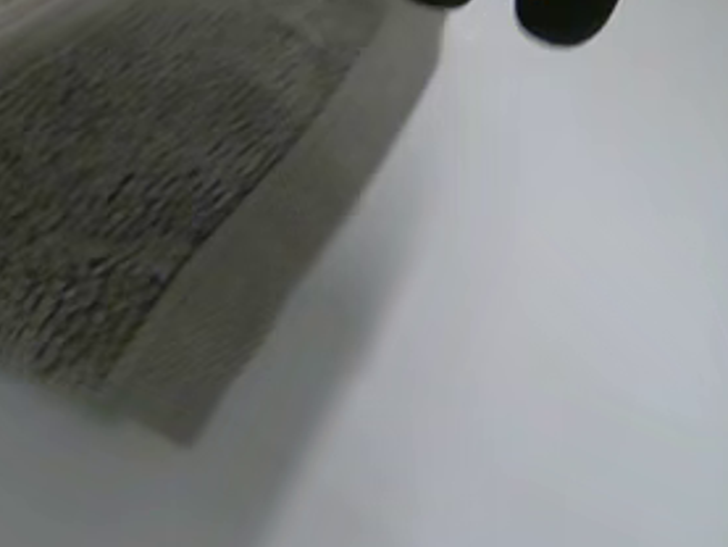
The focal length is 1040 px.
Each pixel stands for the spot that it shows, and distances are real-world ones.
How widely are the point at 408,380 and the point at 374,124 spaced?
0.076 metres

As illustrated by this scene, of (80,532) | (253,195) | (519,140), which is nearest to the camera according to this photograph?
(80,532)

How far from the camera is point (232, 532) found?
6.93 inches

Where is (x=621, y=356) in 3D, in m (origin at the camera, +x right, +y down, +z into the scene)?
(0.060, 0.019, 0.266)

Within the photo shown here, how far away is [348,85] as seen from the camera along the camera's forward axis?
0.270 m

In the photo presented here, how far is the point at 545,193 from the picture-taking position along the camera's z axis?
0.949 ft

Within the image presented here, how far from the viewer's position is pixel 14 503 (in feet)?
0.513

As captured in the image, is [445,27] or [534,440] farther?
[445,27]

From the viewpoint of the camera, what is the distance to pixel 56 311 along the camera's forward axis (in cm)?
18.0

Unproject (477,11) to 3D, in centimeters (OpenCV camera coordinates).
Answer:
(3.5, -8.3, 33.4)

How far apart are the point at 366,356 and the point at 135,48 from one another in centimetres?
8.9

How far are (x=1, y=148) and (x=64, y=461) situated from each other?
65 mm

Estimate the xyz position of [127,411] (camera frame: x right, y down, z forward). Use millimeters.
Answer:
(-41, 24, 178)

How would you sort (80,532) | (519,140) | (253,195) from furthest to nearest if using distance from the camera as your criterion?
(519,140) > (253,195) > (80,532)

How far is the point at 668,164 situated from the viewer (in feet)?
1.114

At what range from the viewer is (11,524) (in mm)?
154

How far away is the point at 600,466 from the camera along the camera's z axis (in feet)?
0.784

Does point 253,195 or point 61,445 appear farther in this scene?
point 253,195

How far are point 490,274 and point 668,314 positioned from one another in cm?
5.9

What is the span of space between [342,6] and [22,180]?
132mm

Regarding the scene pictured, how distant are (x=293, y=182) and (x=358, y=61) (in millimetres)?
59

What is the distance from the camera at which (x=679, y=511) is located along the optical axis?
0.245m

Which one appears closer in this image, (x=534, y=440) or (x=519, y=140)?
(x=534, y=440)
